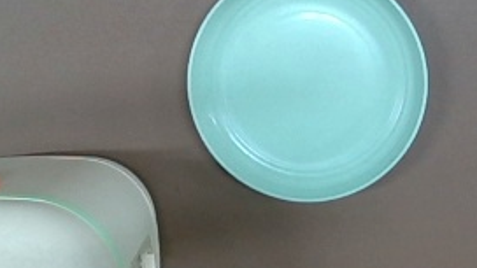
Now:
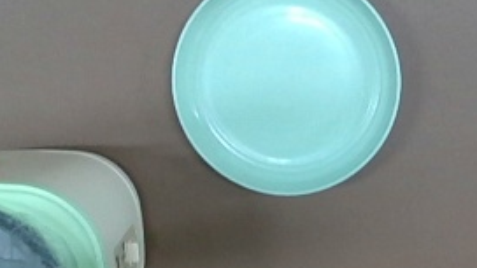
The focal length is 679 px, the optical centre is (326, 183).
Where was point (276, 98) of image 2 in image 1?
[296, 101]
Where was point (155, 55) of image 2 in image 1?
[169, 55]
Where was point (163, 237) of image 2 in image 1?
[178, 244]
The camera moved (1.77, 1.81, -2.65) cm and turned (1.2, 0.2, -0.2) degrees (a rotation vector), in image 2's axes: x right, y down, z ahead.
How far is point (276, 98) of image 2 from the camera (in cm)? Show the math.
In image 1: (296, 101)
Lens distortion: small
With the camera's turn undone = (296, 101) rotated by (-1.2, -0.2, 0.2) degrees = (294, 115)
Shift in x = 294 − 276 = 18 px
Pixels from centre = 294 − 326 = -32 px
Depth = (focal length × move right − pixels from centre × move ahead) ÷ shift = (679 × 1.77 − (-32) × (-2.65)) ÷ 18 = (1201.83 − 84.8) ÷ 18 = 1117.03 ÷ 18 = 62.1 cm
